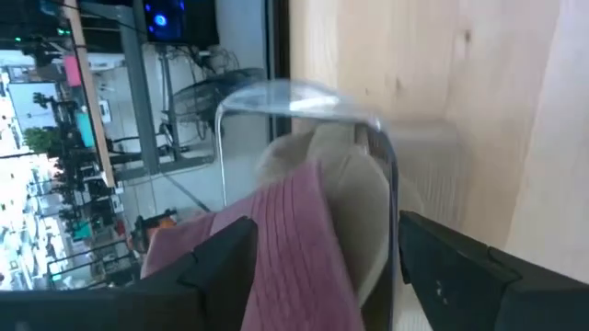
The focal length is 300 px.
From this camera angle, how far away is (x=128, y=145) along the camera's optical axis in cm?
274.7

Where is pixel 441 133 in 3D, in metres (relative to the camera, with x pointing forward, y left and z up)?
(0.203, -0.099, 0.024)

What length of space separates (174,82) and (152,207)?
2020mm

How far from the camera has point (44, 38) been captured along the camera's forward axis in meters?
2.103

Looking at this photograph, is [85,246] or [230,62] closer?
[230,62]

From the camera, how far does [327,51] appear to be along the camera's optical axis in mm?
268

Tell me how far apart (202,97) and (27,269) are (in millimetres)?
3002

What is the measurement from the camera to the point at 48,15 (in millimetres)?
2010

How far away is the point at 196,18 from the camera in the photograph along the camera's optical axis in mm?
2118

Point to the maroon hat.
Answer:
[286,248]

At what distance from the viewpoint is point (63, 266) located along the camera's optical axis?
3.221 m

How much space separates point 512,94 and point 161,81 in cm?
278.4

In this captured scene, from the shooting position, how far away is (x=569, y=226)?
159mm

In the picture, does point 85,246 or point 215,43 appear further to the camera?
point 85,246

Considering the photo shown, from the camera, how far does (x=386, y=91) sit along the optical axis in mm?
230

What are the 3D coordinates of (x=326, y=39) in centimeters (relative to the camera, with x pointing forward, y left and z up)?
(26.7, -2.6, 11.5)

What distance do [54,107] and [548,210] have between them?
3216 millimetres

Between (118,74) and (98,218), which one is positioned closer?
(118,74)
